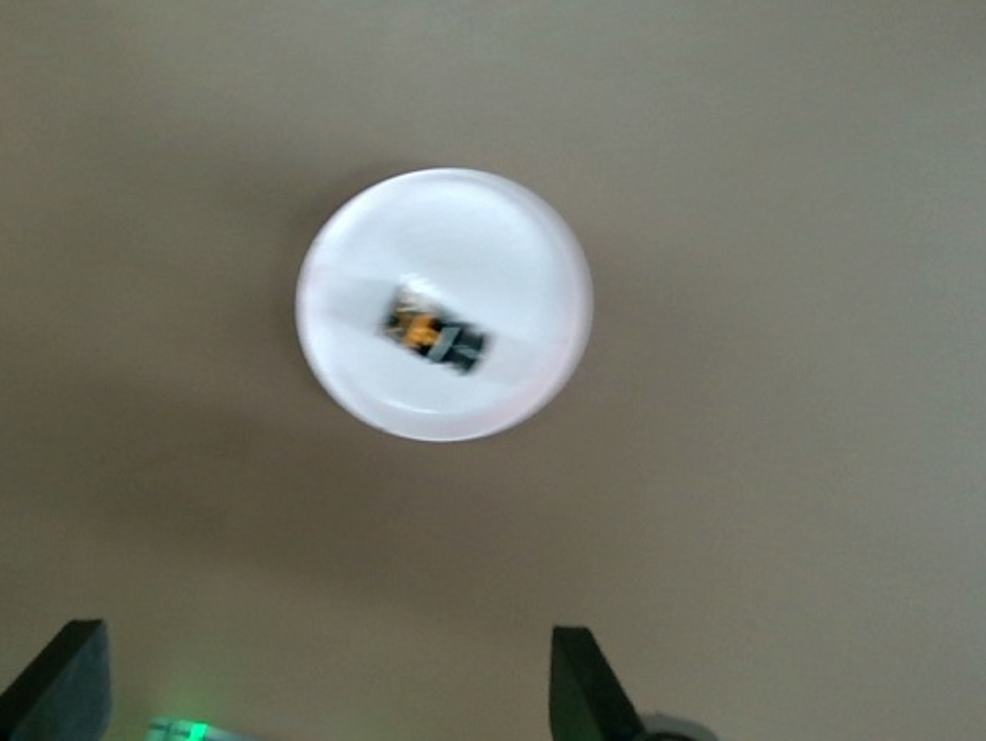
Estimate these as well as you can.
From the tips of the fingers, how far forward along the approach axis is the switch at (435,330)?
~12.8 in.
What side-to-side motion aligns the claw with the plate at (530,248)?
4.2 in to the right.
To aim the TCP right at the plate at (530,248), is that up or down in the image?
Up.
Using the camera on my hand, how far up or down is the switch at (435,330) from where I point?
1.9 in up.
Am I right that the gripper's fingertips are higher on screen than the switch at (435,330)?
No.
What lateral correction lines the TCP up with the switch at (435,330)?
1.8 in to the right.
